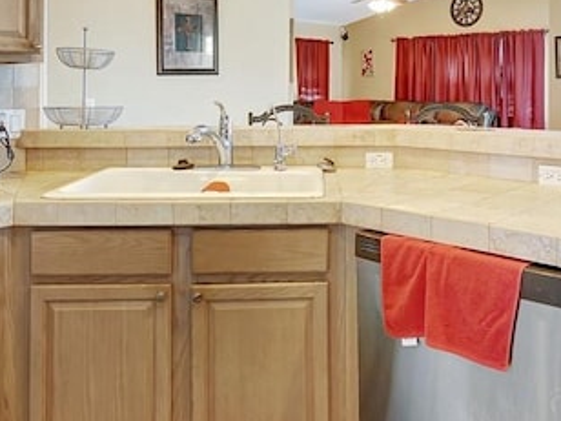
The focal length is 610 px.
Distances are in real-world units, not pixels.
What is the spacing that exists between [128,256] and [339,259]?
1.89 ft

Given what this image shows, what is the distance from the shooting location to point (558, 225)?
129 cm

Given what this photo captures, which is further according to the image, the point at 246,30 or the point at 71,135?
the point at 246,30

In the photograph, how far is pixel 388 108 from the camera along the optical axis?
8947mm

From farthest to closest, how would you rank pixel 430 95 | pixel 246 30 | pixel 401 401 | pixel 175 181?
pixel 430 95, pixel 246 30, pixel 175 181, pixel 401 401

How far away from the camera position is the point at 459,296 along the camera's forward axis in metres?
1.36

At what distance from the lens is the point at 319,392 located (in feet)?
5.81

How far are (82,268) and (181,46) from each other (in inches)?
107

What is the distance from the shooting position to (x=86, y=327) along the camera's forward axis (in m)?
1.79

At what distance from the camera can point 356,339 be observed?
5.64 feet

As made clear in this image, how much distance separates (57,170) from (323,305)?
1246 mm

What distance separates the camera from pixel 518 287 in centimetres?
126

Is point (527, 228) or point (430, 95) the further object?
point (430, 95)

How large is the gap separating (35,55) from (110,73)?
72.4 inches

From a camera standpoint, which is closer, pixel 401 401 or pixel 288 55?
pixel 401 401

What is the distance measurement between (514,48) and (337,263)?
23.4ft

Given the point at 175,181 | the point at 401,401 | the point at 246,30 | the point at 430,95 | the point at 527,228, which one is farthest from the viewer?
the point at 430,95

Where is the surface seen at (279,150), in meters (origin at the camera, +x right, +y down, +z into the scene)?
(0.00, -0.23, 2.25)

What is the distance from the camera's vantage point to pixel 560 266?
1203mm

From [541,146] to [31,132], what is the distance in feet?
6.10

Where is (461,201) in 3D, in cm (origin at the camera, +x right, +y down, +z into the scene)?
(49, -2, 160)

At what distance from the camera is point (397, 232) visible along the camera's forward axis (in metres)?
1.52

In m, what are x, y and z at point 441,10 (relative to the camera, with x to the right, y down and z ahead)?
(2.46, -3.06, 8.77)
